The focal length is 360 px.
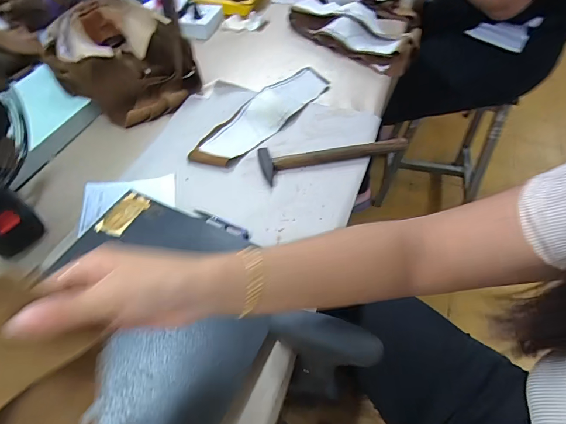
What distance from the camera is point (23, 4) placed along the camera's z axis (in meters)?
0.80

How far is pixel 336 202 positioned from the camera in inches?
22.31

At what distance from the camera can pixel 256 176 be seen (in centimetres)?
59.1

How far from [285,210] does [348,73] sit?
39.4cm

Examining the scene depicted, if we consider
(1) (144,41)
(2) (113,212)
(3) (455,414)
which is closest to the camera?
(3) (455,414)

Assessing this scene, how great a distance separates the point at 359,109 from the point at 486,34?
50.2 cm

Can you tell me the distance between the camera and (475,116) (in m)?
1.39

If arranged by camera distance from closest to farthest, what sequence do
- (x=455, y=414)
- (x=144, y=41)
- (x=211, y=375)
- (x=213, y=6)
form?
(x=211, y=375), (x=455, y=414), (x=144, y=41), (x=213, y=6)

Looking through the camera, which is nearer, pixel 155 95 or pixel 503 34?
pixel 155 95

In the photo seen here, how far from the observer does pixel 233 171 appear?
0.60 meters

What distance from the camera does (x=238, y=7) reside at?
938 mm

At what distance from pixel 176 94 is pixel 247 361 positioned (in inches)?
20.92

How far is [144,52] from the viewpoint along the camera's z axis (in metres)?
0.69

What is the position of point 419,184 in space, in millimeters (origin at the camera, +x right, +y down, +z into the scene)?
(544, -109, 1482)

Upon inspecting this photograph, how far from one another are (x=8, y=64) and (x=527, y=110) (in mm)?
2090

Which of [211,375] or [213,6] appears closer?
[211,375]

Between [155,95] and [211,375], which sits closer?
[211,375]

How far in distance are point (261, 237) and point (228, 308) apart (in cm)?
23.7

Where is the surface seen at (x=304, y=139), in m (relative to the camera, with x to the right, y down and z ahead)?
(0.037, -0.133, 0.662)

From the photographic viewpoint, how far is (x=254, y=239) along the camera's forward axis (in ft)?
1.69

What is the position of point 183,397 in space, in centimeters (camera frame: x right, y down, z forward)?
(-10.8, 20.0, 37.4)

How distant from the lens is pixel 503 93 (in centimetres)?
101.3

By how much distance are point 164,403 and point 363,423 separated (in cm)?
34.7
